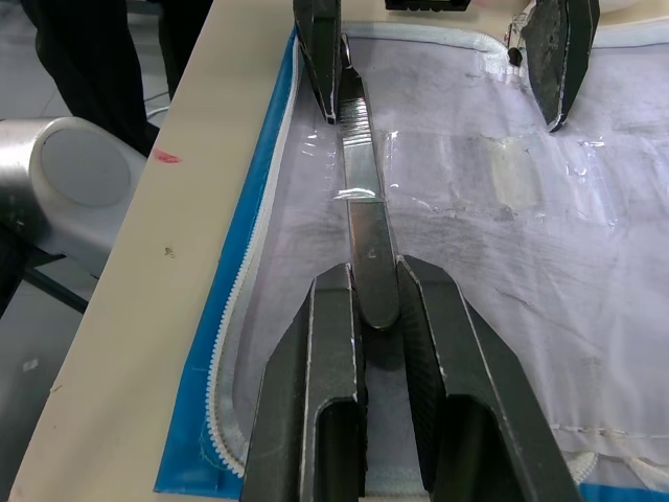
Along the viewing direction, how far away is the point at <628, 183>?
Approximately 125 mm.
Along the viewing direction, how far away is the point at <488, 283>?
Approximately 106 mm.
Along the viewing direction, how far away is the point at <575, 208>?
Approximately 120 mm.
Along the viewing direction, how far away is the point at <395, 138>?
Approximately 134 mm.
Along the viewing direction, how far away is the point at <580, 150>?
Approximately 132 mm.
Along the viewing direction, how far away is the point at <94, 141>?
Approximately 279 mm.
